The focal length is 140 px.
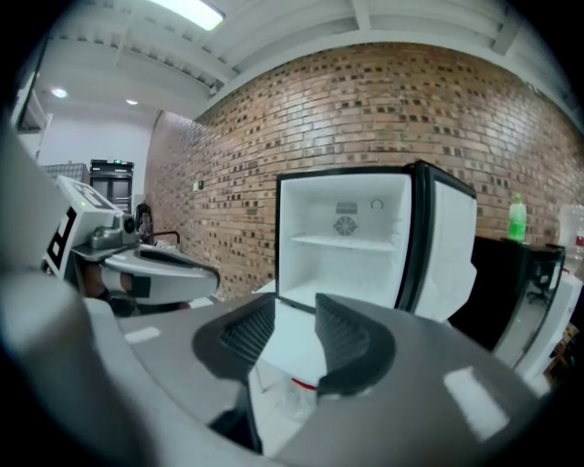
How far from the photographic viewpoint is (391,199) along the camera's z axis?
44.5cm

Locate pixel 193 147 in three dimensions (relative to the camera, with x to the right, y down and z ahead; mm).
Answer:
(-1374, -1131, 1477)

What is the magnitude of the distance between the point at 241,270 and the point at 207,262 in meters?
0.624

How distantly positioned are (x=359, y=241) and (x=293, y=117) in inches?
36.01

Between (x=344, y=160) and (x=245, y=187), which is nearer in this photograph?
(x=344, y=160)

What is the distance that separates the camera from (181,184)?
5.610 feet

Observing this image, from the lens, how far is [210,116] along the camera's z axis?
127.4 centimetres

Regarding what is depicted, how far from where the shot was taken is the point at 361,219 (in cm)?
52.2

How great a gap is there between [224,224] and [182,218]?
1129 mm

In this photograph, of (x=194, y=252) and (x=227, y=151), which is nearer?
(x=227, y=151)

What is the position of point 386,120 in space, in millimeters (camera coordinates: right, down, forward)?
(506, -595, 549)

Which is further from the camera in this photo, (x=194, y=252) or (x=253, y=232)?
(x=194, y=252)

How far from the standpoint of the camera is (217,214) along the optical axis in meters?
1.260

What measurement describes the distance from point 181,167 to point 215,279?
255.2 centimetres

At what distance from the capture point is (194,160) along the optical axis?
4.797 feet

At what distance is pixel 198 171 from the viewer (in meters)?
1.415

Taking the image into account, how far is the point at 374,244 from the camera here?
15.91 inches
